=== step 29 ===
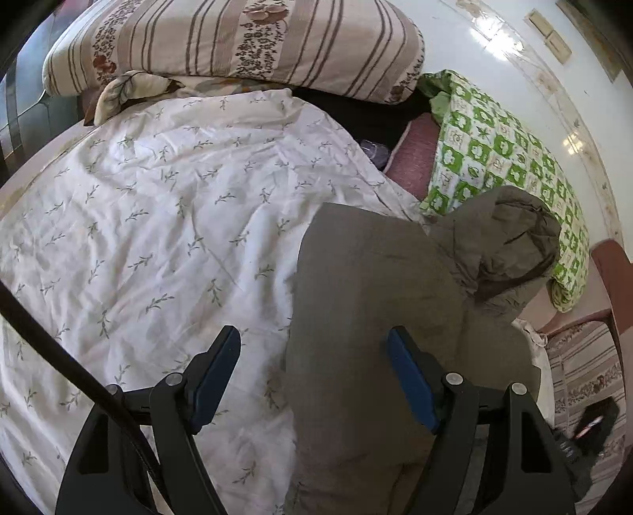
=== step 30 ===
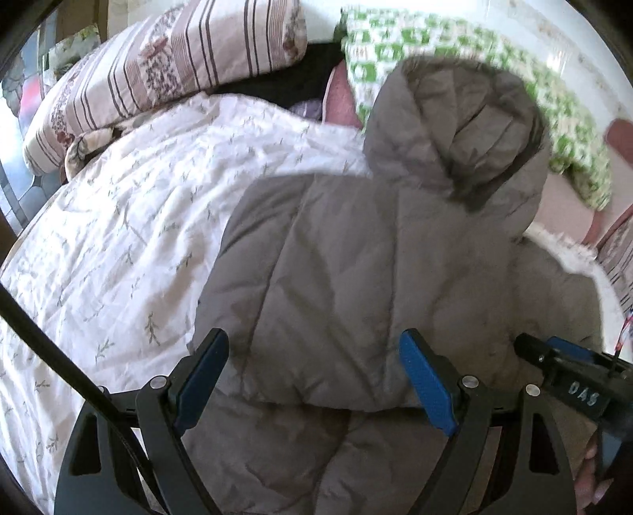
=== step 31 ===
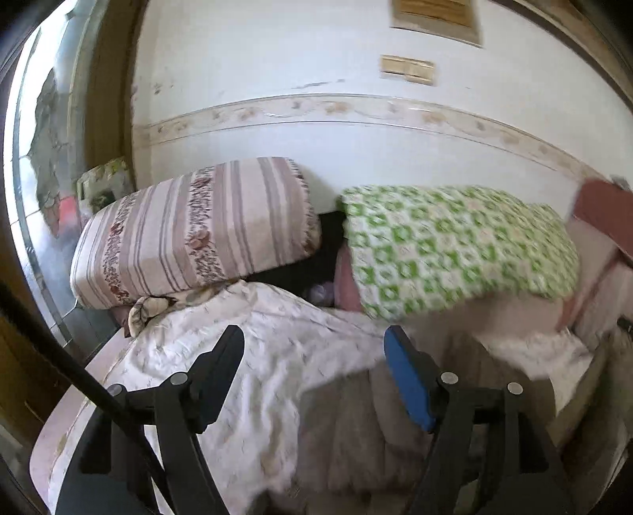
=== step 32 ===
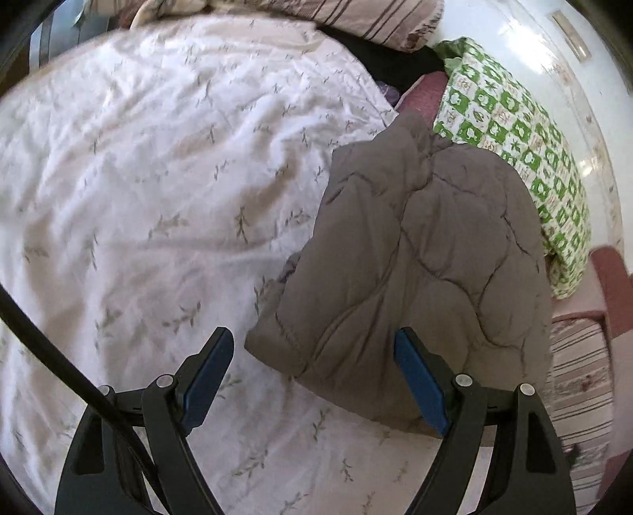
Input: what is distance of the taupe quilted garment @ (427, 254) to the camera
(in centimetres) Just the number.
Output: 14.6
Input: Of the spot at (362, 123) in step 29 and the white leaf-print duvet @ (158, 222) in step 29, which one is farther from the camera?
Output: spot at (362, 123) in step 29
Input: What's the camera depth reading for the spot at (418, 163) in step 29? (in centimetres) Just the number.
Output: 40.0
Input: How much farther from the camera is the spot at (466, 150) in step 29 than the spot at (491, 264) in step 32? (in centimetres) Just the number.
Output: 17.6
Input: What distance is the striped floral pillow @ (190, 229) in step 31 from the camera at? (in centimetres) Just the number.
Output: 50.6
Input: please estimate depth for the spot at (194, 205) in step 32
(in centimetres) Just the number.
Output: 14.7
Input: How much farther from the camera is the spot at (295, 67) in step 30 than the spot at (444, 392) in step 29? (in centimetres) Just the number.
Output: 29.9
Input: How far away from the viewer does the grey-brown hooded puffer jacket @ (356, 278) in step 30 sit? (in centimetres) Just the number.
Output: 13.6
